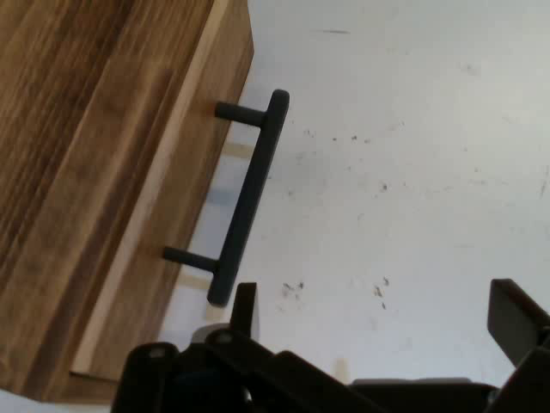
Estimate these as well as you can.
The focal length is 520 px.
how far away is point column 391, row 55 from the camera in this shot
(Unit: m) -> 0.510m
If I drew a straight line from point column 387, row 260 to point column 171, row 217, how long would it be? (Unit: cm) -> 18.1cm
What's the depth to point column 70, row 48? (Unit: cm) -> 36.3cm
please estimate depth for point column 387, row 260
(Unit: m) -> 0.435m
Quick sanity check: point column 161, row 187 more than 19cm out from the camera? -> yes
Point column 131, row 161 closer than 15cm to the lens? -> no
